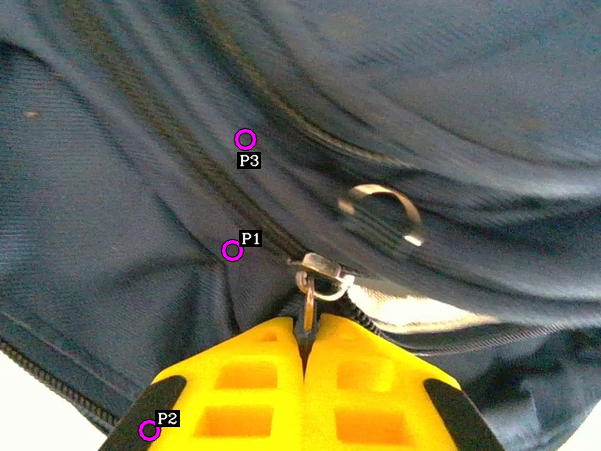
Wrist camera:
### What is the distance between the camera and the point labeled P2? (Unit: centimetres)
Depth: 5.1 cm.

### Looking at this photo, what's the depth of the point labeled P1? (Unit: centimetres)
I'd estimate 9.3 cm.

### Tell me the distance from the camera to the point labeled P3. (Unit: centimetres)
Estimated at 7.9 cm.

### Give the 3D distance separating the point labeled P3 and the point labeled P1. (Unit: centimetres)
~2.9 cm

